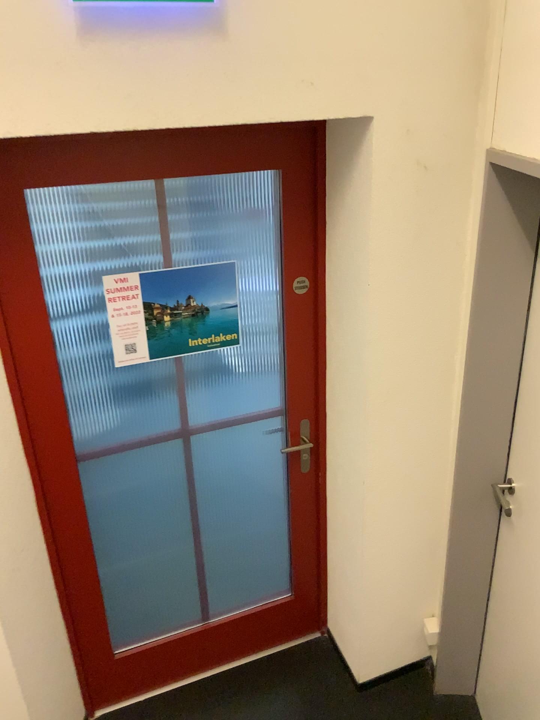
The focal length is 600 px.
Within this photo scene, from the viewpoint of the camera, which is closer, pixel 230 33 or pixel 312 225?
pixel 230 33

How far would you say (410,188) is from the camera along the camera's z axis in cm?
167

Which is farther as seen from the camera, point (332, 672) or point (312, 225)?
point (332, 672)

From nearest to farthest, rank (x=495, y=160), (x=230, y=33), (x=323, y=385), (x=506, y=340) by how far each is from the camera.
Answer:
(x=230, y=33), (x=495, y=160), (x=506, y=340), (x=323, y=385)

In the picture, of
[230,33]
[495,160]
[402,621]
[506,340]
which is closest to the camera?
[230,33]

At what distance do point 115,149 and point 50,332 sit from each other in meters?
0.56

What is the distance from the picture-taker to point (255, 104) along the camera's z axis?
143 cm

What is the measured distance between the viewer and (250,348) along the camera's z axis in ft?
6.80

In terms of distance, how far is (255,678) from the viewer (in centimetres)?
245

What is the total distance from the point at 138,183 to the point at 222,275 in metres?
0.39

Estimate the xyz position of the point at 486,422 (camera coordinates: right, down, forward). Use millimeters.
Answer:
(681, 218, 1870)

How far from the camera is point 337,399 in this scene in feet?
6.44

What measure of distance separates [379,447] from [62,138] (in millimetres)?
1329

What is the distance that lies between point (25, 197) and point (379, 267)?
1.00m

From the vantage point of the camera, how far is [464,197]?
1.72 metres

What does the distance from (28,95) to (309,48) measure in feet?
2.14

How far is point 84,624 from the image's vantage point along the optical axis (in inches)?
85.6

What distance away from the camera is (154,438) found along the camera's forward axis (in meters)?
2.08

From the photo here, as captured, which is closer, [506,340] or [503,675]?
[506,340]

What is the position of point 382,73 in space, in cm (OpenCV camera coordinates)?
(29, -71, 152)

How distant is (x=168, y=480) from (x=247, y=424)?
1.15ft

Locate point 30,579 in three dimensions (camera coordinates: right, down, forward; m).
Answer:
(-0.73, 0.70, 1.84)

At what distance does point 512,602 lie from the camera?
1.89m
